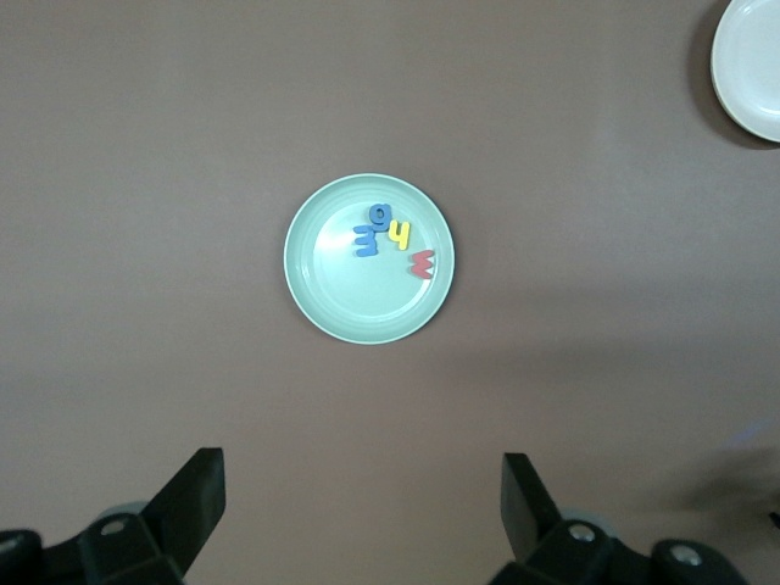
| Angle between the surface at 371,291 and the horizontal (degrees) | 3° |
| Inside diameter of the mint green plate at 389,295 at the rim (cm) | 18.9 cm |
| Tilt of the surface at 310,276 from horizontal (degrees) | 25° |
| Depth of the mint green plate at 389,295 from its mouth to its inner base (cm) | 1.9 cm |
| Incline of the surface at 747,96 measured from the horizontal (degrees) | 10° |
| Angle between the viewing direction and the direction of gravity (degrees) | 5° |
